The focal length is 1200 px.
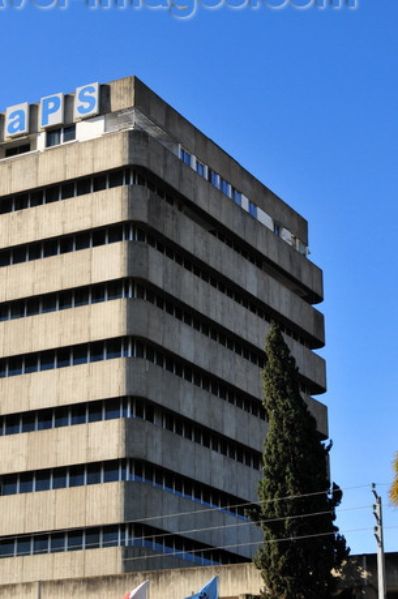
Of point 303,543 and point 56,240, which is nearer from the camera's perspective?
point 303,543

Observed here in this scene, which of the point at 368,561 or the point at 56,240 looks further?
the point at 56,240

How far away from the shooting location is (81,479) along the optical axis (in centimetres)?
6000

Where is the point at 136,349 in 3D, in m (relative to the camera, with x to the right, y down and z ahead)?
(-3.20, 2.54, 61.44)

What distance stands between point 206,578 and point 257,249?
118 ft

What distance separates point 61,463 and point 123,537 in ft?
16.8

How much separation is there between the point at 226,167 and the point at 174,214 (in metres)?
9.55

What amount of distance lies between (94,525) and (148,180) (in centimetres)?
1877

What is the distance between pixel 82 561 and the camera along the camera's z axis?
57624mm

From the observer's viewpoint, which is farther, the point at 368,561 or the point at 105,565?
the point at 105,565

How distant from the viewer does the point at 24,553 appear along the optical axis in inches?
2364

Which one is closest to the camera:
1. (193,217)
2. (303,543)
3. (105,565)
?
(303,543)

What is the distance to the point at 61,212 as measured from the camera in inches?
2521

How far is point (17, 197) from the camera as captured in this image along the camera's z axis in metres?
66.4

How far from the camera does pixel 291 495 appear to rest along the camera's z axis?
37151mm

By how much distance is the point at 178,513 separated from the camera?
61.7 meters

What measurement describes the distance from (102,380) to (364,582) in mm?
25220

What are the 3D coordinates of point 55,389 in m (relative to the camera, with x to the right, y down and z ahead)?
(-7.37, 4.62, 61.56)

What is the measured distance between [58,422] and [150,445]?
5.11 m

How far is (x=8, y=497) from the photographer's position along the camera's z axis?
6114cm

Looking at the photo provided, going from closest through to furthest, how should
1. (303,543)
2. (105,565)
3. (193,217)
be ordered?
(303,543) → (105,565) → (193,217)

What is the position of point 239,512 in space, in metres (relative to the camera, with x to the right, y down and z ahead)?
(2.29, 12.07, 68.25)

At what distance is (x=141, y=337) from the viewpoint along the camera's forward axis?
200 feet
